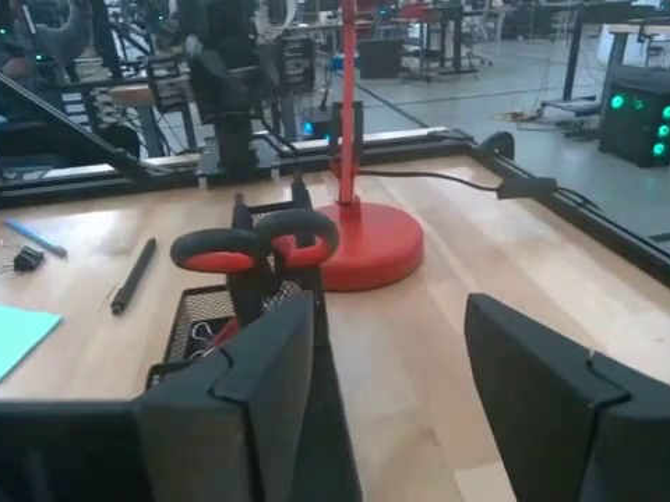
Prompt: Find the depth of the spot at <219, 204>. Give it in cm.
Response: 61.1 centimetres

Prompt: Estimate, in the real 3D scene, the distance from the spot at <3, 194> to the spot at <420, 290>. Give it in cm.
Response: 62.5 centimetres

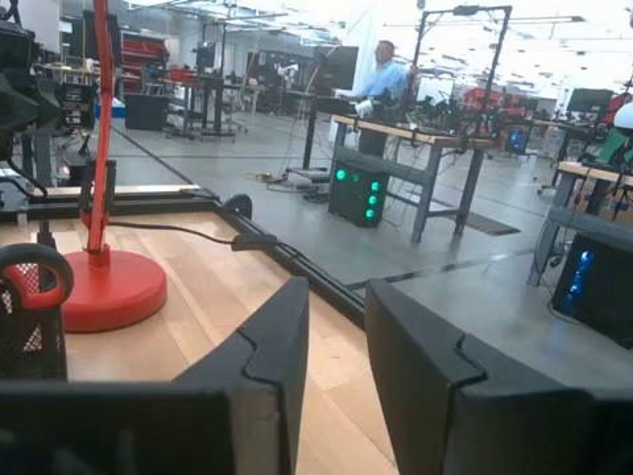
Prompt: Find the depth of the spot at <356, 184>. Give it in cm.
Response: 340.9 centimetres

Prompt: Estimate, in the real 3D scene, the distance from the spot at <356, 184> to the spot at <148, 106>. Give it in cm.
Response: 283.2 centimetres

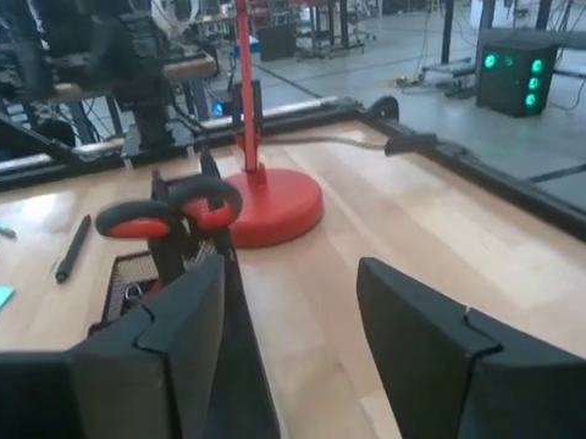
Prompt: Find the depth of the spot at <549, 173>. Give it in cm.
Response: 213.7 centimetres

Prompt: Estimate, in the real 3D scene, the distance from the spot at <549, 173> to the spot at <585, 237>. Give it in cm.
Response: 208.6 centimetres

